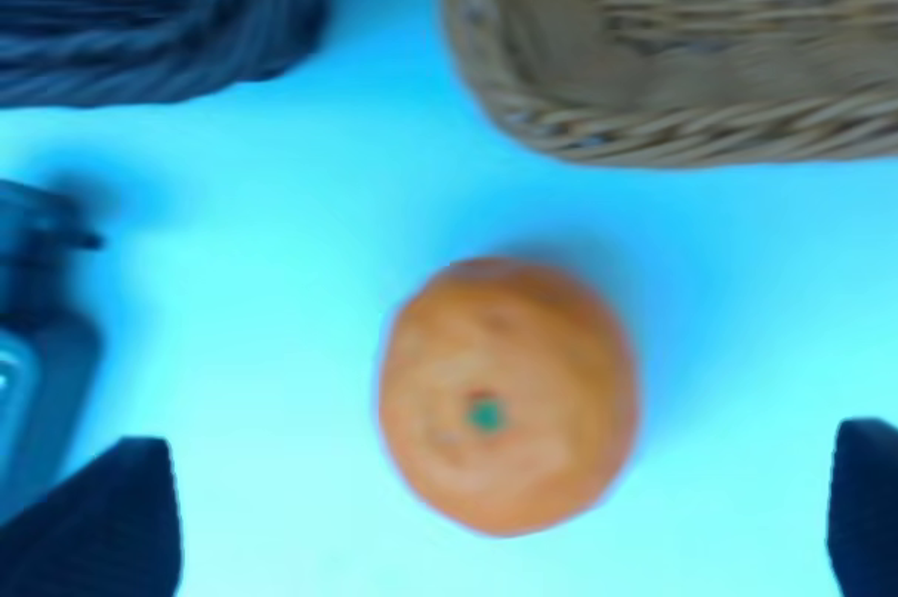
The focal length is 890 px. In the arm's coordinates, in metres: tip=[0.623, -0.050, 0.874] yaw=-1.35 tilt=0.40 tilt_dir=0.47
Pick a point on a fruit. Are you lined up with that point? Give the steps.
Fruit: pixel (508, 393)
Spot straight below the gripper: (532, 366)
Offset right in the picture ≈ -0.007 m
Offset up in the picture ≈ -0.008 m
Picture right, in the arm's axes = (cos(yaw), sin(yaw)) = (cos(-1.35), sin(-1.35)) = (0.219, -0.976)
Picture up, in the arm's axes = (-sin(yaw), cos(yaw)) = (0.976, 0.219)
Move = offset right × picture right + offset up × picture up = -0.007 × (0.219, -0.976) + (-0.008) × (0.976, 0.219) = (-0.009, 0.005) m
New position = tip + move = (0.623, -0.050) + (-0.009, 0.005) = (0.614, -0.045) m
Length of the move = √((-0.009)² + 0.005²) = 0.010 m
Lined up (within 0.02 m)? 0.010 < 0.02, so yes
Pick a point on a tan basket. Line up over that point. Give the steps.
Tan basket: pixel (639, 27)
Spot straight below the gripper: (532, 366)
Offset right in the picture ≈ 0.030 m
Offset up in the picture ≈ 0.095 m
Picture right, in the arm's axes = (cos(yaw), sin(yaw)) = (cos(-1.35), sin(-1.35)) = (0.219, -0.976)
Picture up, in the arm's axes = (-sin(yaw), cos(yaw)) = (0.976, 0.219)
Move = offset right × picture right + offset up × picture up = 0.030 × (0.219, -0.976) + 0.095 × (0.976, 0.219) = (0.099, -0.008) m
New position = tip + move = (0.623, -0.050) + (0.099, -0.008) = (0.722, -0.058) m
Length of the move = √(0.099² + (-0.008)²) = 0.099 m
Already lined up (within 0.02 m)? 0.099 ≥ 0.02, so no
